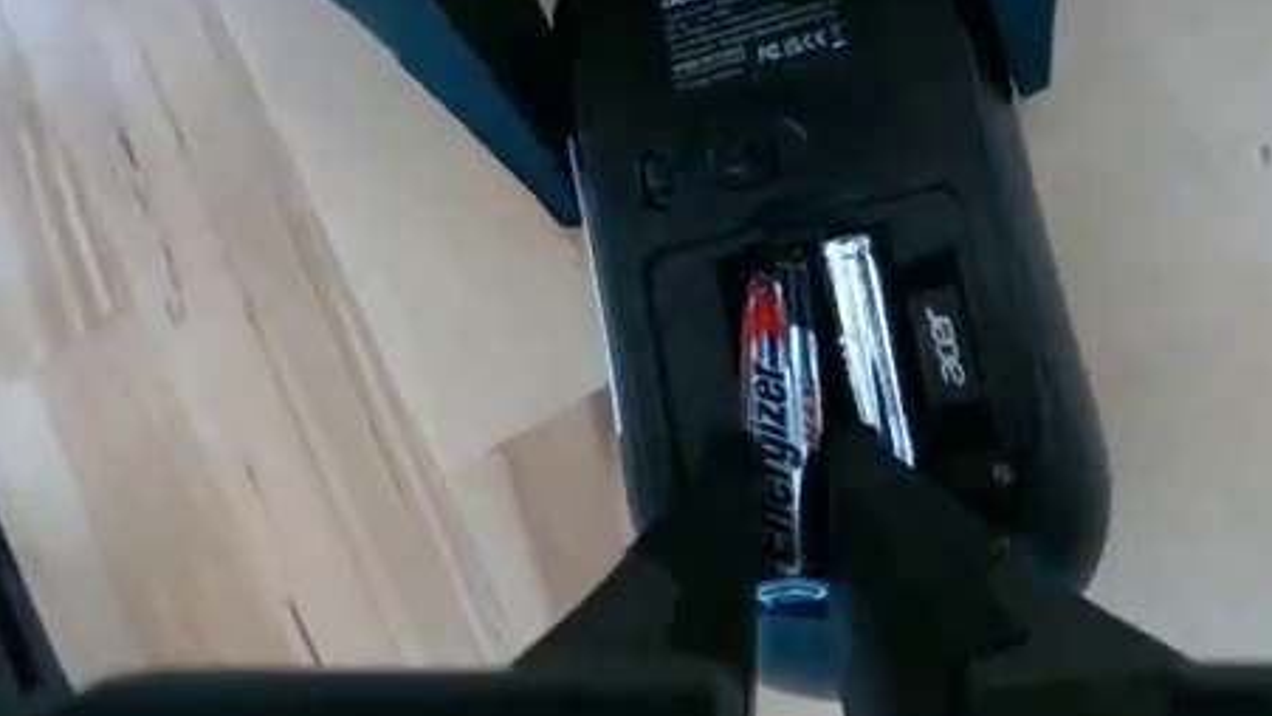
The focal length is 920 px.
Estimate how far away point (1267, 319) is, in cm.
12.6
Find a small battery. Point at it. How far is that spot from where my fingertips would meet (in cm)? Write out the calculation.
Where the fingertips would meet: at (800, 478), depth ≈ 10.9 cm
Small battery: at (782, 376), depth ≈ 11.1 cm
Ahead = object depth − fingertip depth = 11.1 − 10.9 = 0.2 cm
Right of the fingertips ≈ -0.2 cm
Down from the fingertips ≈ -1.2 cm
Distance = √(ahead² + right² + down²) = √(0.2² + (-0.2)² + (-1.2)²) = 1.2 cm
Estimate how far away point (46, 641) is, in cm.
18.6
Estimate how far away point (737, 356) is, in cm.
11.5
